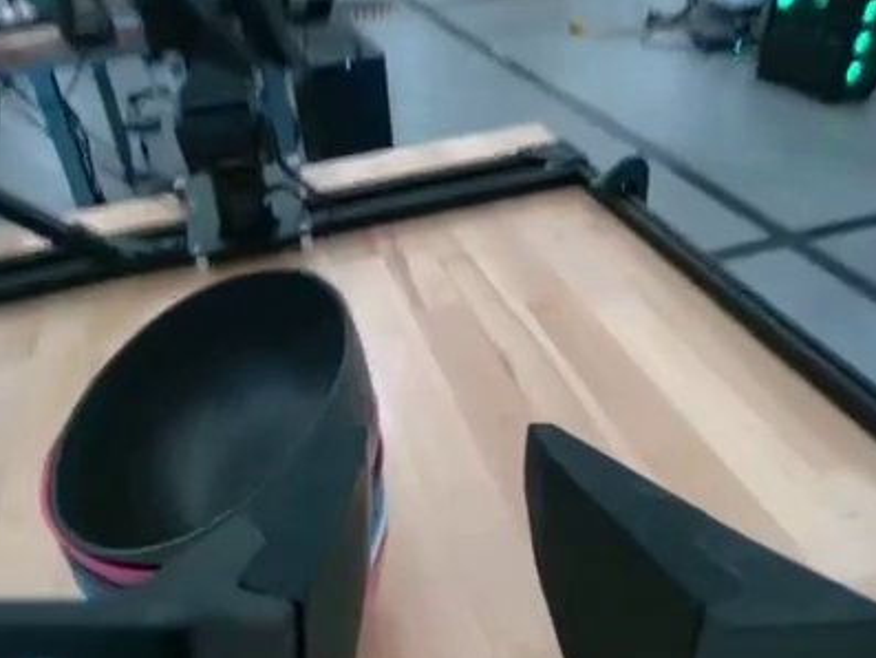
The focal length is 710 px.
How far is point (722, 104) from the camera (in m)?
3.331
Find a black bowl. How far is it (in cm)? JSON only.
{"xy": [208, 405], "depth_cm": 36.1}
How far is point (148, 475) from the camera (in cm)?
34.3
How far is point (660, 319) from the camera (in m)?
0.589
